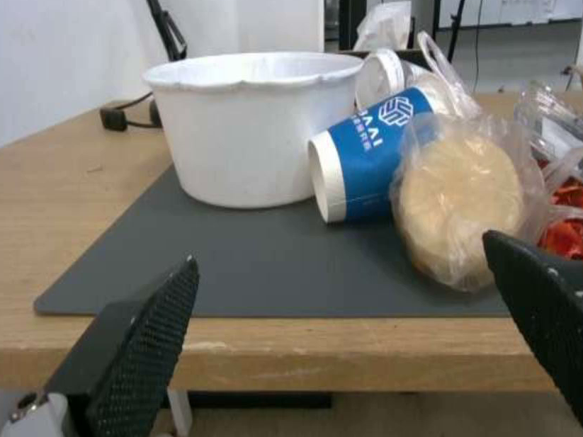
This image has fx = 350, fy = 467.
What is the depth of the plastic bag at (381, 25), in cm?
70.0
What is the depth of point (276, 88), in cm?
27.6
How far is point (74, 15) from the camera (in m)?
0.738
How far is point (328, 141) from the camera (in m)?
0.277
